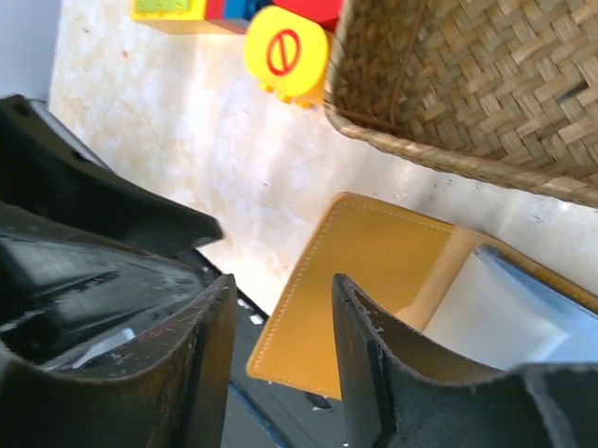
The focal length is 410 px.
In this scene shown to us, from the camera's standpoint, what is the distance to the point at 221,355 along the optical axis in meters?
0.104

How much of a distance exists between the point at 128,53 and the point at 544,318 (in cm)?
39.7

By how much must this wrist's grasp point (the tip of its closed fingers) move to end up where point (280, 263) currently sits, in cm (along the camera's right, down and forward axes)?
(-0.7, 0.4, 11.5)

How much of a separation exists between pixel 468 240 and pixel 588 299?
4.9 cm

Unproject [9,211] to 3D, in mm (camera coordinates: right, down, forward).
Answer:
(-107, -5, 146)

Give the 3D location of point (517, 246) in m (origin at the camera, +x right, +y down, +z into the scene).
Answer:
(0.094, 0.010, 0.173)

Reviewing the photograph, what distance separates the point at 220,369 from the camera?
10.2 cm

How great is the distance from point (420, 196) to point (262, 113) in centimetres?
12.5

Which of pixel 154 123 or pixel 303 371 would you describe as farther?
pixel 154 123

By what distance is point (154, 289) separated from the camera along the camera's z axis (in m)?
0.162

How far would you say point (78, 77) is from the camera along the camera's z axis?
0.459 meters

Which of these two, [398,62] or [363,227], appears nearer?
[363,227]

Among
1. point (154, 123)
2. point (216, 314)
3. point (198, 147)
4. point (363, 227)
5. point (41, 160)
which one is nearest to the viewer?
point (216, 314)

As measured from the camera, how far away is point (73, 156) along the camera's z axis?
0.669 ft

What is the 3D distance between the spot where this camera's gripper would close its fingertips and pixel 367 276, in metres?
0.043

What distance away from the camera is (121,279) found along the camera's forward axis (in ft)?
0.521

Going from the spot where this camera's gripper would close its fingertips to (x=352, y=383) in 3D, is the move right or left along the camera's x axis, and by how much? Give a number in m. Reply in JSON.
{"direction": "right", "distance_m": 0.018}

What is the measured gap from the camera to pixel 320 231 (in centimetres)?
16.7

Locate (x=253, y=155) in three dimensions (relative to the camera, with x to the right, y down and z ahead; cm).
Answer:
(-3.1, -4.7, 27.7)

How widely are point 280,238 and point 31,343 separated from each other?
0.146m

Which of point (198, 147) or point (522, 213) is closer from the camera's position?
point (522, 213)

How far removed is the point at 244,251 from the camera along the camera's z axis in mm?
286

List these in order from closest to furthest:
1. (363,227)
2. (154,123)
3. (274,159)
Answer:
(363,227) < (274,159) < (154,123)

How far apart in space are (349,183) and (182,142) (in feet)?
0.548

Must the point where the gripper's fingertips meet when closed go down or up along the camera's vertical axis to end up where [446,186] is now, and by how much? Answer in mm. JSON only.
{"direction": "up", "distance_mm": 39}

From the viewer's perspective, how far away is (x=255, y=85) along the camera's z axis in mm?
274

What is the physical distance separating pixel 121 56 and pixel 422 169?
332mm
